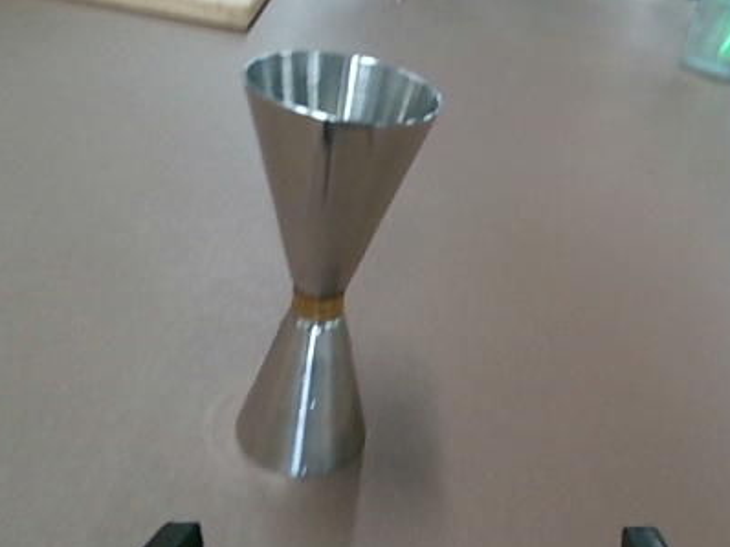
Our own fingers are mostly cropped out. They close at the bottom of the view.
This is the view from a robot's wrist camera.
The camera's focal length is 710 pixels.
Relative to my fingers, the jigger is on my left.
Ignoring sideways offset, the jigger is ahead of the fingertips along the gripper's axis by 2.6 centimetres.
The TCP, moving up or down in the tool frame to center on the jigger, needs to go 6.2 centimetres up.
